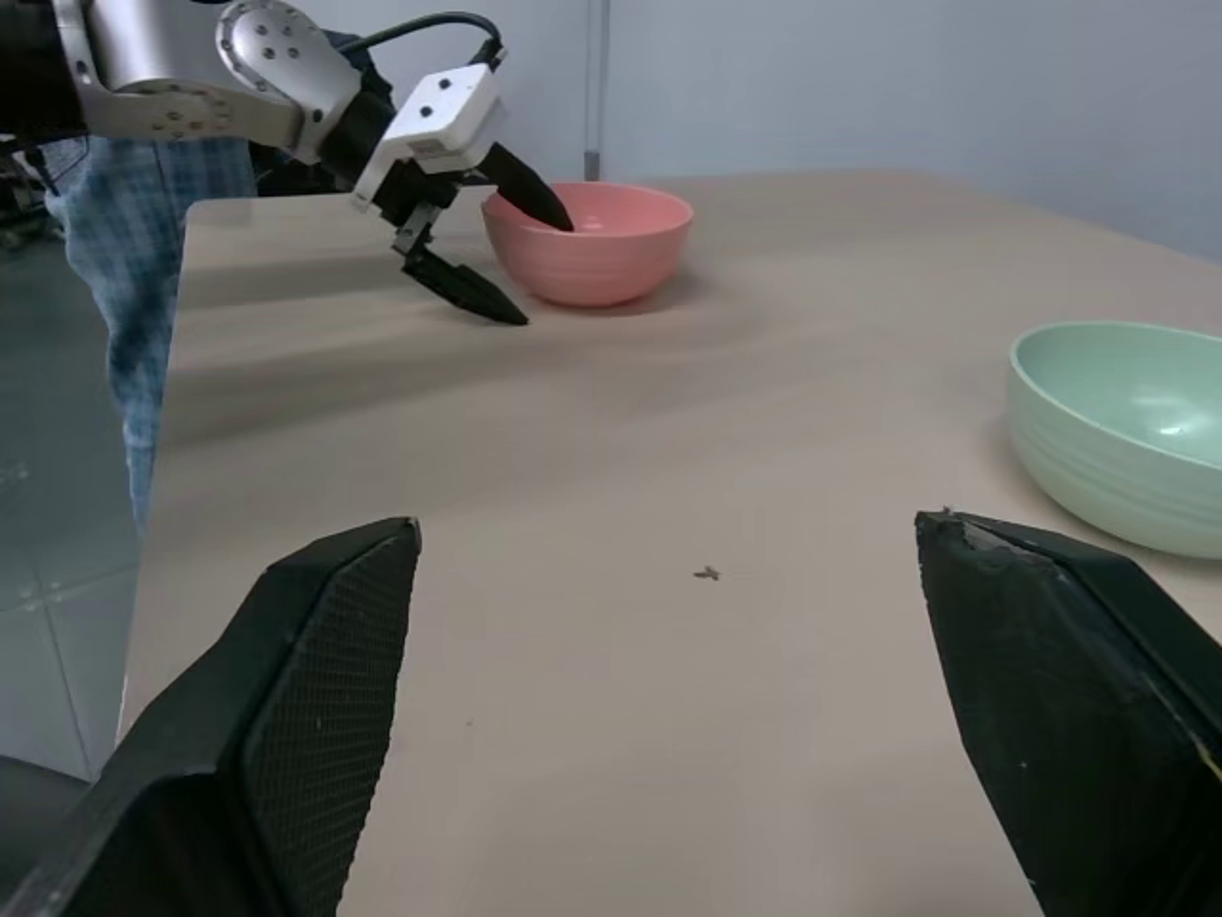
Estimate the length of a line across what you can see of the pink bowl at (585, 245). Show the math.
True size ≈ 10.9 cm
Endpoints: (493, 245), (682, 245)
Size in pixels = 682 − 493 = 189 px
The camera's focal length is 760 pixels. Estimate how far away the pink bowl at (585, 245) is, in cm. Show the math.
Depth = focal length × true size ÷ size in pixels = 760 × 10.9 ÷ 189 = 43.8 cm
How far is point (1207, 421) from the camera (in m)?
0.33
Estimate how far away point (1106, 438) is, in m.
0.24
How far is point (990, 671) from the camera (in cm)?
8.2
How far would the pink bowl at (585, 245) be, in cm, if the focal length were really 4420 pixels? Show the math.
Depth = focal length × true size ÷ size in pixels = 4420 × 10.9 ÷ 189 = 254.9 cm
